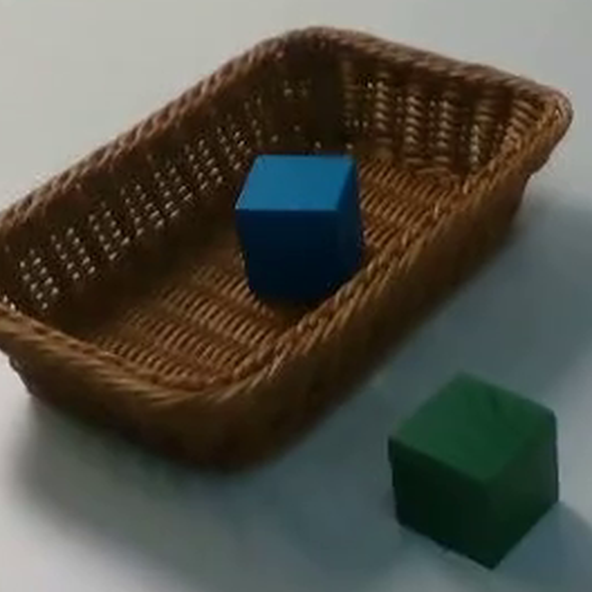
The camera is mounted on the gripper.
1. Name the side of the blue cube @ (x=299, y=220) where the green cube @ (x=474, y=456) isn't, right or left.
left
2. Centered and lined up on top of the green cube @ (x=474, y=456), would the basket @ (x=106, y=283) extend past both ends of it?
yes
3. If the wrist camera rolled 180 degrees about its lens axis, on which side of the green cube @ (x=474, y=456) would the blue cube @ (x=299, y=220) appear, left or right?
right
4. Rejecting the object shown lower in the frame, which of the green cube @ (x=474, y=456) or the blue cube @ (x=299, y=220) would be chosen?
the blue cube
